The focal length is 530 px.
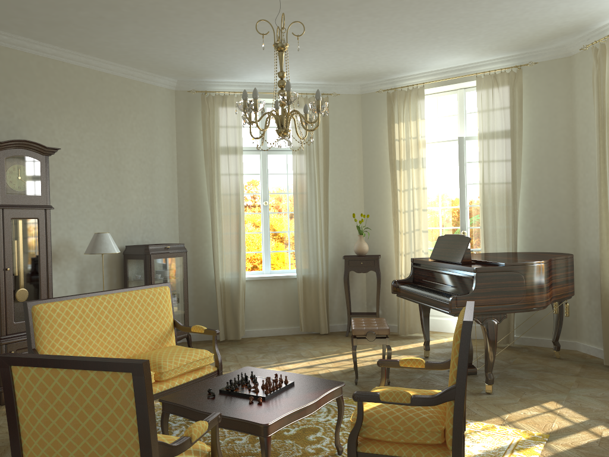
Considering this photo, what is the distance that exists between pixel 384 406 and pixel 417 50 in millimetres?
4650

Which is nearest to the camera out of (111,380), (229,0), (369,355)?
(111,380)

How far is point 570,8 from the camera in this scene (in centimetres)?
509

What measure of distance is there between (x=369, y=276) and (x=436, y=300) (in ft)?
9.09

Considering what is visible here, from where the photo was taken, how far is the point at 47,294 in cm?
523

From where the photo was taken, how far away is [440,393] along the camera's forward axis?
261 cm

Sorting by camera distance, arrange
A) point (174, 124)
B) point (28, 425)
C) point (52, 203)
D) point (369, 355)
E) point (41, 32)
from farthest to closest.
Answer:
1. point (174, 124)
2. point (369, 355)
3. point (52, 203)
4. point (41, 32)
5. point (28, 425)

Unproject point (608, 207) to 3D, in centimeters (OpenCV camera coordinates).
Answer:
(318, -21, 551)

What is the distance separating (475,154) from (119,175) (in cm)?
460

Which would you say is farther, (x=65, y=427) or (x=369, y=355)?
(x=369, y=355)

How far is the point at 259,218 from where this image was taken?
786cm

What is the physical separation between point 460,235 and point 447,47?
2.34 metres

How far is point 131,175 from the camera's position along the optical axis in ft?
21.9

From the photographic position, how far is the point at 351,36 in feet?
18.7

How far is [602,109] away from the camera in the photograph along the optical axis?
555cm

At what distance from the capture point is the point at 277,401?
10.7 ft

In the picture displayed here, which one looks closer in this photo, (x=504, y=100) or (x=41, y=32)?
(x=41, y=32)

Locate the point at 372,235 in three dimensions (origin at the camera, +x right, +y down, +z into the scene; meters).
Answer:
(1.00, 0.11, 7.76)

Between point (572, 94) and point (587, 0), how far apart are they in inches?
60.0

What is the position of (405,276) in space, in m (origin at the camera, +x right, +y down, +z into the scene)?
(1.38, 0.66, 7.25)

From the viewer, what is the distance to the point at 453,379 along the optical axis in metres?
2.63

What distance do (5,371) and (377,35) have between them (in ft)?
16.0

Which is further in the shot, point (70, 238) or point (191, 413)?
point (70, 238)
